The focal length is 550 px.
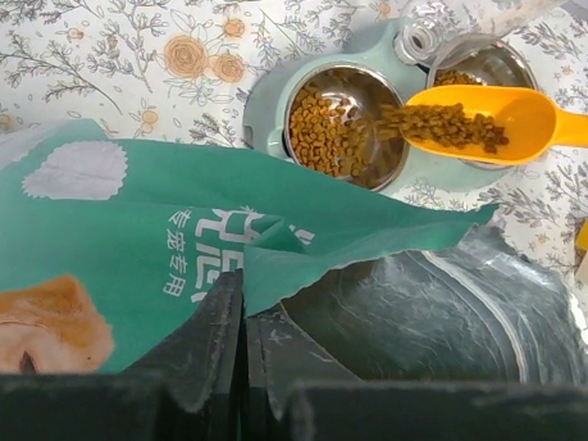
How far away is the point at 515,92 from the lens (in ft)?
1.429

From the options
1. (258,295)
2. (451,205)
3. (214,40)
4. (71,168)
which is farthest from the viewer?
(451,205)

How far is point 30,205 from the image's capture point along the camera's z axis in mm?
190

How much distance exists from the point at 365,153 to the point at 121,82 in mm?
228

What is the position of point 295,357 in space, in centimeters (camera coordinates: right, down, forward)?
(0.0, 2.2, 8.8)

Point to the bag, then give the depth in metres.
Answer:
(130, 235), 0.179 metres

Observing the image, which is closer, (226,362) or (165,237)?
(226,362)

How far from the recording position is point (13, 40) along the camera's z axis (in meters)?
0.431

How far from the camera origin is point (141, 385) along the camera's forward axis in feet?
0.116

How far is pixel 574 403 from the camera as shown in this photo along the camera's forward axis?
0.035m

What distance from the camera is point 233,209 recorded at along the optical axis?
7.23 inches

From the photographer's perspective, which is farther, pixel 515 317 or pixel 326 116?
pixel 326 116

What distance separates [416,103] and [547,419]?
456mm

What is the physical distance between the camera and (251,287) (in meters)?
0.129

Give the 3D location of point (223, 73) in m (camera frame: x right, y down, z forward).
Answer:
(-0.065, -0.134, 0.498)

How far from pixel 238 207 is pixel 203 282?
30mm

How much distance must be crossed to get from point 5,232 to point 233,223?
0.282 ft

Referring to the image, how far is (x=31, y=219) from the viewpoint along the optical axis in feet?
0.616
